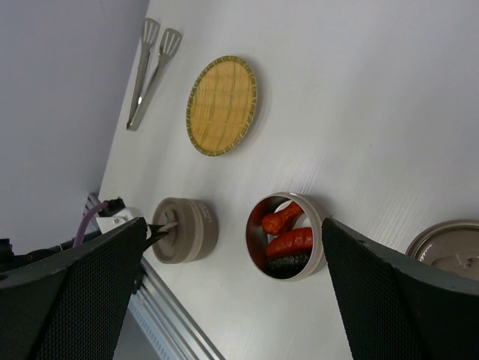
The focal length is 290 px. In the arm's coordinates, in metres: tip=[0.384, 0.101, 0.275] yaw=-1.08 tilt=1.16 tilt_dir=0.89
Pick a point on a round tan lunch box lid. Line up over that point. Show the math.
Round tan lunch box lid: pixel (446, 247)
Going straight down, the gripper lands at: (380, 223)
Gap right in the picture ≈ 0.064 m
Gap up in the picture ≈ -0.024 m
Picture right, in the arm's axes = (cos(yaw), sin(yaw)) = (cos(-1.08), sin(-1.08)) = (0.471, -0.882)
Picture up, in the arm's axes = (-sin(yaw), cos(yaw)) = (0.882, 0.471)
Move = gap right * picture right + gap up * picture up = 0.064 * (0.471, -0.882) + (-0.024) * (0.882, 0.471) = (0.009, -0.068) m
New position = tip + move = (0.384, 0.101) + (0.009, -0.068) = (0.393, 0.033) m
Distance to move = sqrt(0.009^2 + (-0.068)^2) = 0.069 m
Already lined up (within 0.02 m)? 0.069 >= 0.02, so no
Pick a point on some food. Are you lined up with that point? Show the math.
Food: pixel (277, 223)
Going straight down, the gripper lands at: (380, 223)
Gap right in the picture ≈ -0.125 m
Gap up in the picture ≈ 0.000 m
Picture right, in the arm's axes = (cos(yaw), sin(yaw)) = (cos(-1.08), sin(-1.08)) = (0.471, -0.882)
Picture up, in the arm's axes = (-sin(yaw), cos(yaw)) = (0.882, 0.471)
Move = gap right * picture right + gap up * picture up = -0.125 * (0.471, -0.882) + 0.000 * (0.882, 0.471) = (-0.059, 0.110) m
New position = tip + move = (0.384, 0.101) + (-0.059, 0.110) = (0.325, 0.211) m
Distance to move = sqrt((-0.059)^2 + 0.110^2) = 0.125 m
Lined up (within 0.02 m)? 0.125 >= 0.02, so no
